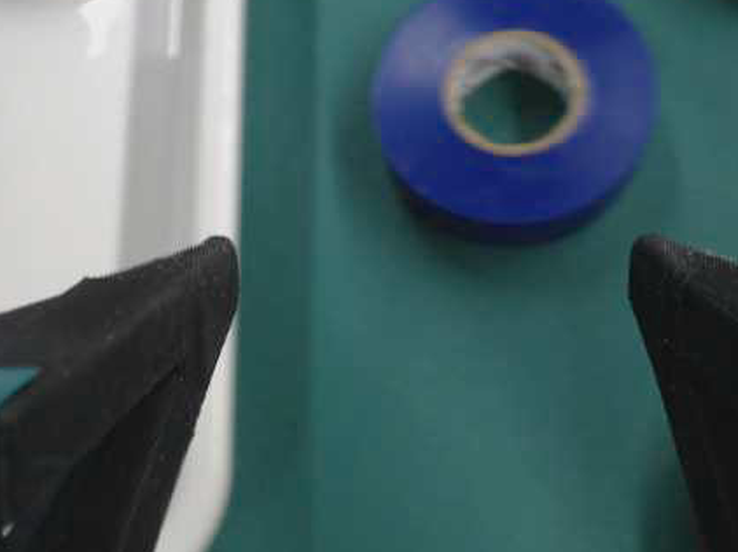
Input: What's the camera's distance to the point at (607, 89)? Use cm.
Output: 29.3 cm
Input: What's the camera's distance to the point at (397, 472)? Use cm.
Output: 28.7 cm
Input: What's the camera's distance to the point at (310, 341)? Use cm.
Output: 30.0 cm
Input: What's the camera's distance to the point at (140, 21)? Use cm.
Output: 33.3 cm
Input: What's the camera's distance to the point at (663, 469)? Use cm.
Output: 28.1 cm
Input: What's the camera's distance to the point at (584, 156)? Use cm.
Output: 28.8 cm
